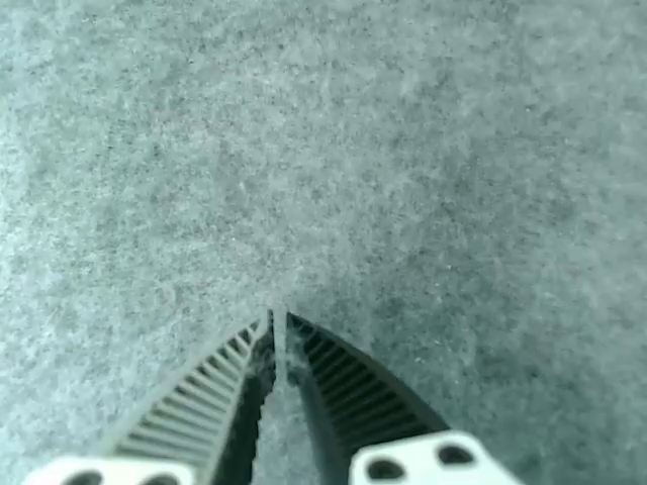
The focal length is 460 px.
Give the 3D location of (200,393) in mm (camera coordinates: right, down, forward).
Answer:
(-22, 31, 90)

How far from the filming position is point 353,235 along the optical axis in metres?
0.137

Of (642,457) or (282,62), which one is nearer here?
(642,457)

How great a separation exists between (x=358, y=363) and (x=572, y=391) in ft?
0.219

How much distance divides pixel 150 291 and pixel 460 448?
0.321ft

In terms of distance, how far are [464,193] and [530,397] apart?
6.0 centimetres

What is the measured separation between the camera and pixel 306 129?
14.6cm

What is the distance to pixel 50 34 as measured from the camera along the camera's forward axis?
0.160 metres

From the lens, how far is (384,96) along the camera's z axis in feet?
0.484

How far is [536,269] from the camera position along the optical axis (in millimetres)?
132

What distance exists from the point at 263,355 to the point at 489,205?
0.264 feet

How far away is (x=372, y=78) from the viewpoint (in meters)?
0.149

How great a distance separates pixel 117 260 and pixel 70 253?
0.015 metres

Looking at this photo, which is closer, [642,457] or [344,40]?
[642,457]

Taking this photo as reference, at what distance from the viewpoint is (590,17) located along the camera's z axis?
0.150 m

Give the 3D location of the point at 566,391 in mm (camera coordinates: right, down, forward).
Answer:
(68, 42, 124)

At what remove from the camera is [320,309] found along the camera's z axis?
0.434ft

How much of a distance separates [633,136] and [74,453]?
0.188 m

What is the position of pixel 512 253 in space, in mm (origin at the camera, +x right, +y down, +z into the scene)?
(58, 5, 134)

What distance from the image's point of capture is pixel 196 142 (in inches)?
5.78
